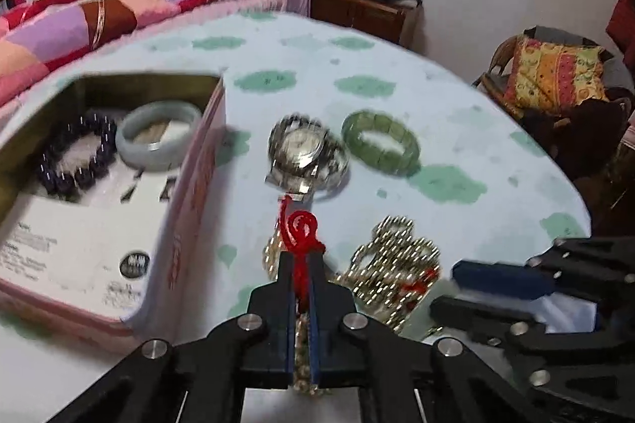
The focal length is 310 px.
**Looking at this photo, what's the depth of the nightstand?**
134.6 centimeters

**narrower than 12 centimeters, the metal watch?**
yes

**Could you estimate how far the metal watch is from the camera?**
21.5 centimeters

